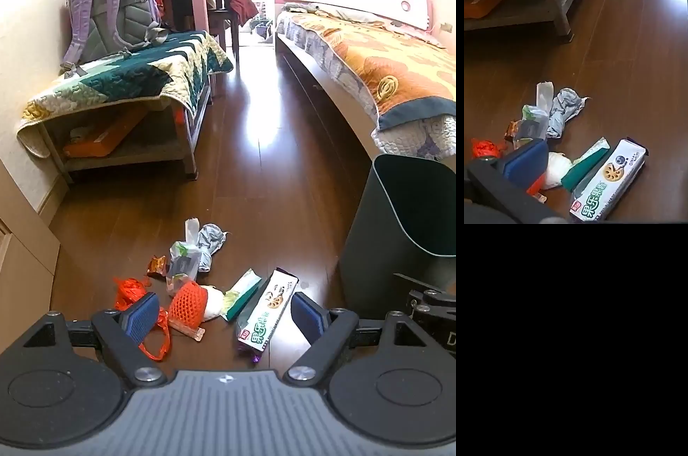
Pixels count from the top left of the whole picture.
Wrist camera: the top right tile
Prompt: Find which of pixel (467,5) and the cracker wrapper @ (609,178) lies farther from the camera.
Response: Pixel (467,5).

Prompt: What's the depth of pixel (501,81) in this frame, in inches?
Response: Around 31.6 in.

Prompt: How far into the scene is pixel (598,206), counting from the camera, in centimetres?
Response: Maybe 45.8 cm.

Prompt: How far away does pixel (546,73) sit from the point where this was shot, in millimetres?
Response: Looks like 771 mm.

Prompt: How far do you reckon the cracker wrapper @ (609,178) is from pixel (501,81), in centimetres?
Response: roughly 46.2 cm

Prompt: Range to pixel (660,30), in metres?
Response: Close to 0.753 m.

